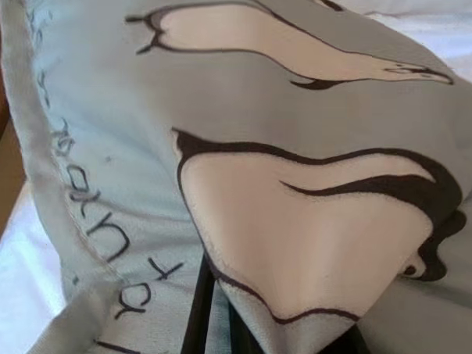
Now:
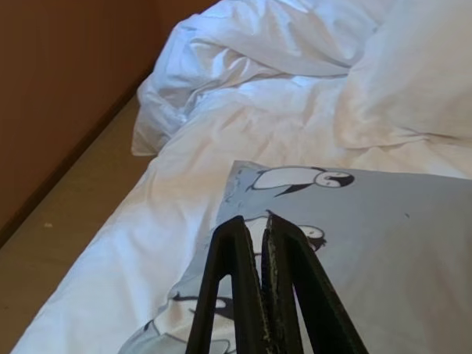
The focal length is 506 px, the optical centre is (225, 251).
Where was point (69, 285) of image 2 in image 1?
out of view
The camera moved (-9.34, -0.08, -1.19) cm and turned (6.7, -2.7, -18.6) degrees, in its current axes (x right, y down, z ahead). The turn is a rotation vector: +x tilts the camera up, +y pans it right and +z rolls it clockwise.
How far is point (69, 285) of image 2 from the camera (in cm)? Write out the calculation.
Match in image 1: out of view, so can't triangulate
Estimated depth ~ 67.9 cm
